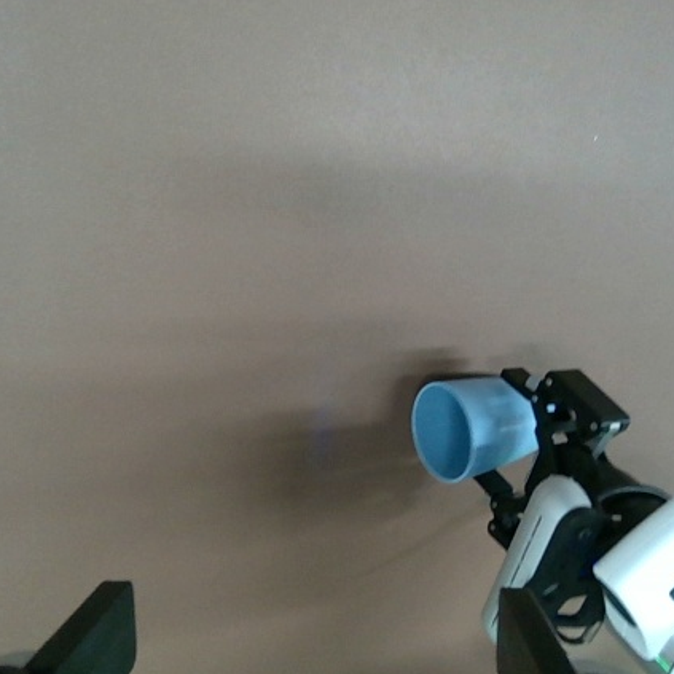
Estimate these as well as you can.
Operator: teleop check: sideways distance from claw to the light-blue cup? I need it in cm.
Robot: right 9.0 centimetres
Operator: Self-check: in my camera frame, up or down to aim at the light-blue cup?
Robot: up
